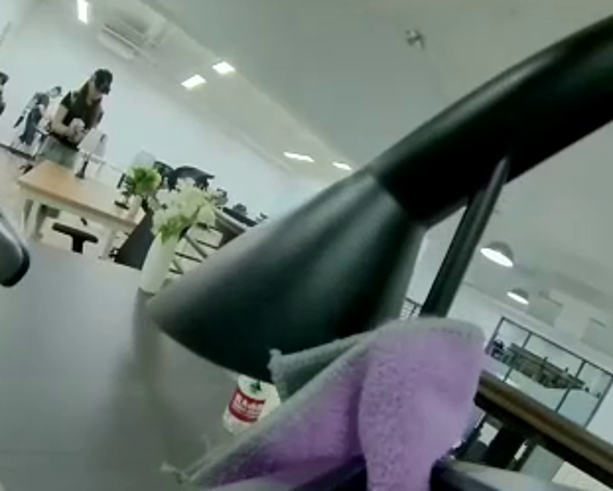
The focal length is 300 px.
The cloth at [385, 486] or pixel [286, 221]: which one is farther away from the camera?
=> pixel [286, 221]
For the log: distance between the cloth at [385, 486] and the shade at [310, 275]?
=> approximately 0.083 m
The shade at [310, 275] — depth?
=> approximately 0.120 m
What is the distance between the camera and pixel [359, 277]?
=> approximately 0.122 m
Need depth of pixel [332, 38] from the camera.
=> approximately 2.668 m
